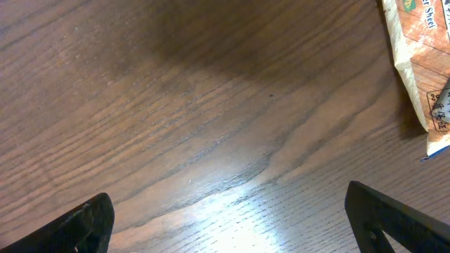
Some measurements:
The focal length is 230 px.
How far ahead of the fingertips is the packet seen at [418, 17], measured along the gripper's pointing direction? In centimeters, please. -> It's 8.9 cm.
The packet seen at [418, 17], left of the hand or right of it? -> For the packet seen at [418, 17], it's right.
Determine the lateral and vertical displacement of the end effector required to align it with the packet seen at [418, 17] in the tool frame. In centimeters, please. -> It's 12.4 cm to the right and 7.4 cm up in the gripper's frame.
